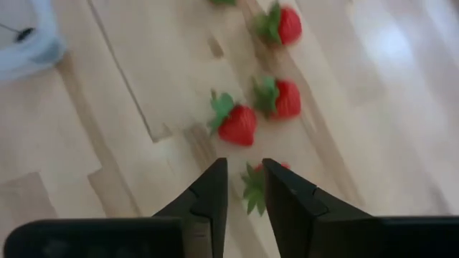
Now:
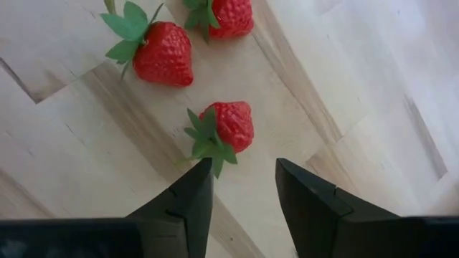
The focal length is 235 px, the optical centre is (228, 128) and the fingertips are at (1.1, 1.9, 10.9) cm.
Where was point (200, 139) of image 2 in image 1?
[251, 185]
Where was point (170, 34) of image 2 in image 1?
[245, 114]
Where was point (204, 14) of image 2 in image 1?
[269, 104]
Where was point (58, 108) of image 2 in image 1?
[165, 148]
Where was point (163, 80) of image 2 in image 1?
[234, 141]
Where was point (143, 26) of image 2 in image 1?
[230, 107]
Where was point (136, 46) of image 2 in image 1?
[223, 118]
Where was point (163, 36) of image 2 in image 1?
[241, 115]
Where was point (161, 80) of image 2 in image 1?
[233, 141]
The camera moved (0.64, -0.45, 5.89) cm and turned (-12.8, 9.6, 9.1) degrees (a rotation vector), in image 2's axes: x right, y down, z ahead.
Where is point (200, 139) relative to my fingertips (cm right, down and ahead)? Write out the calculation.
Same point in image 1: (251, 185)
Lens distortion: small
Corrected for the turn = (251, 185) rotated by (12.8, -9.6, -9.1) degrees = (216, 130)
Disparity in x = 216 - 200 = 16 px
Pixels from centre = 216 - 228 = -12 px
Depth = (focal length · move right - pixels from centre · move ahead) / disparity = (235 · 0.64 - (-12) · 5.89) / 16 = (150.4 - (-70.68)) / 16 = 221.08 / 16 = 13.8 cm
Right of the camera = (x - centre x) · depth / focal length = (200 - 228) · 13.8 / 235 = -1.6 cm
Down from the camera = (y - centre y) · depth / focal length = (139 - 128) · 13.8 / 235 = 0.6 cm
From the fingertips = (right, down, depth) - fingertips = (-1.6, 0.6, 13.8) - (1.1, 1.9, 10.9) = (-2.7, -1.3, 2.9) cm
If I closed now, would that point be between the fingertips? no
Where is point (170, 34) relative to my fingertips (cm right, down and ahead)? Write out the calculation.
Same point in image 1: (245, 114)
Lens distortion: small
Corrected for the turn = (245, 114) rotated by (12.8, -9.6, -9.1) degrees = (199, 60)
Disparity in x = 199 - 170 = 29 px
Pixels from centre = 199 - 228 = -29 px
Depth = (focal length · move right - pixels from centre · move ahead) / disparity = (235 · 0.64 - (-29) · 5.89) / 29 = (150.4 - (-170.81)) / 29 = 321.21 / 29 = 11.1 cm
Right of the camera = (x - centre x) · depth / focal length = (170 - 228) · 11.1 / 235 = -2.7 cm
Down from the camera = (y - centre y) · depth / focal length = (34 - 128) · 11.1 / 235 = -4.4 cm
From the fingertips = (right, down, depth) - fingertips = (-2.7, -4.4, 11.1) - (1.1, 1.9, 10.9) = (-3.8, -6.3, 0.2) cm
If I closed now, would that point be between the fingertips? no
